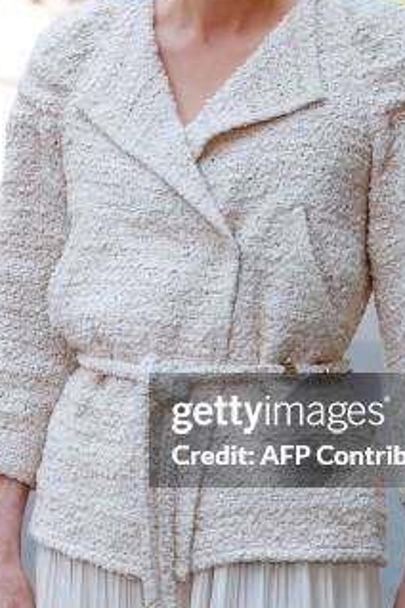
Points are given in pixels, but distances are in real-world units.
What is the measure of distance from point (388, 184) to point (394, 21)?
0.56ft

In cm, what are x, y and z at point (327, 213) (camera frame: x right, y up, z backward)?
(13, 9, -275)

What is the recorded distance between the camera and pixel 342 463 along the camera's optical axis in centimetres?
278

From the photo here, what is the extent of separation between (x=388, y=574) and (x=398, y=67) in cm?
403

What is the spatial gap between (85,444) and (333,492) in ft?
0.86

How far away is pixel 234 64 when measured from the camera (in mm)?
2813

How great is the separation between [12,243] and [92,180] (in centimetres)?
15

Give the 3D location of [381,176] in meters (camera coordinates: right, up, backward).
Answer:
(0.18, 0.13, -2.78)

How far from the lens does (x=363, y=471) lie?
2.79 metres

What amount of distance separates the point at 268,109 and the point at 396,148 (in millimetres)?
141

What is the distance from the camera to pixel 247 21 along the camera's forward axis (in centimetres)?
283

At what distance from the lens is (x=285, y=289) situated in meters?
2.73

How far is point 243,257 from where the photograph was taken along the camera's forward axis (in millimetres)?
2714

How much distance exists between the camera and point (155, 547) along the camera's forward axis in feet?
8.92

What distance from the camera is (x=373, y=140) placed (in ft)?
9.07

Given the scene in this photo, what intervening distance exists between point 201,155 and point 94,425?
304 mm

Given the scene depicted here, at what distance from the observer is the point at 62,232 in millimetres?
2919

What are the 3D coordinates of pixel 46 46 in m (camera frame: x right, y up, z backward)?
(-0.17, 0.27, -2.87)
